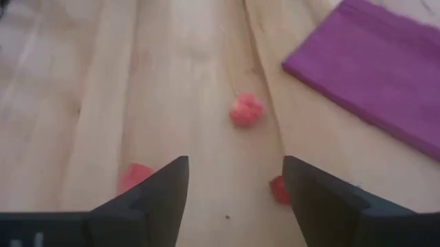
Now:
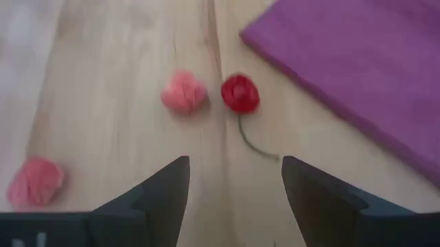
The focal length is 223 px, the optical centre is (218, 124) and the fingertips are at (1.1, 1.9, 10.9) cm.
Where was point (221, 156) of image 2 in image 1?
[276, 159]
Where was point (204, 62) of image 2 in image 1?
[256, 86]
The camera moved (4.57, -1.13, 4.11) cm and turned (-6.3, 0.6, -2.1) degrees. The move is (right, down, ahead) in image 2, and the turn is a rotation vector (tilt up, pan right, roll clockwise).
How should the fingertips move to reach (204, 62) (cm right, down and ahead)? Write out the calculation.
Match in image 1: (256, 86)
Lens distortion: small
With the camera's turn undone = (256, 86) rotated by (6.3, -0.6, 2.1) degrees = (256, 62)
Disparity in x = 256 - 204 = 52 px
Pixels from centre = 256 - 218 = 38 px
Depth = (focal length * move right - pixels from centre * move ahead) / disparity = (223 * 4.57 - 38 * 4.11) / 52 = (1019.11 - 156.18) / 52 = 862.93 / 52 = 16.6 cm
Right of the camera = (x - centre x) * depth / focal length = (204 - 218) * 16.6 / 223 = -1.0 cm
Down from the camera = (y - centre y) * depth / focal length = (62 - 124) * 16.6 / 223 = -4.6 cm
Offset = (right, down, depth) - fingertips = (-1.0, -4.6, 16.6) - (1.1, 1.9, 10.9) = (-2.1, -6.5, 5.7) cm
If I closed now, would that point be between the fingertips? no
